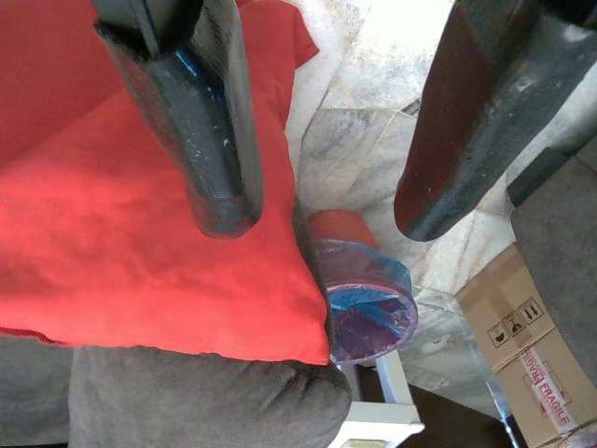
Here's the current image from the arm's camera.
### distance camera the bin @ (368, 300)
Somewhere near 69cm.

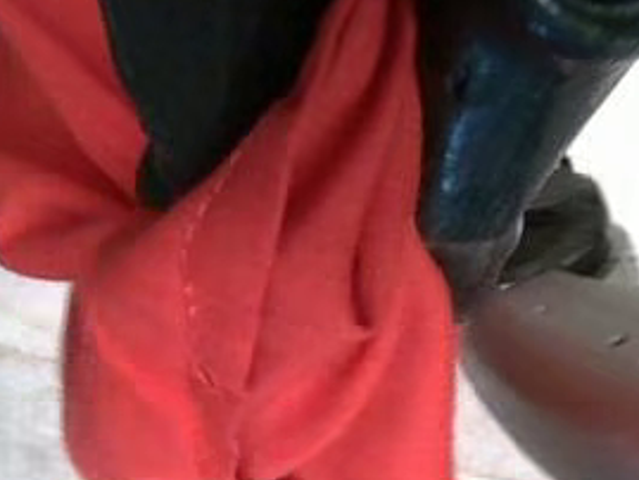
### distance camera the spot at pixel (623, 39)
Somewhere near 6cm.

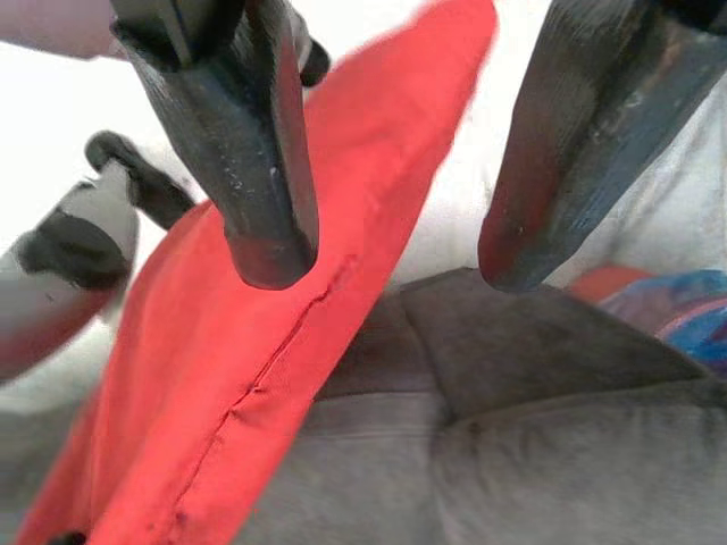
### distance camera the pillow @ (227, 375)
Somewhere near 17cm.

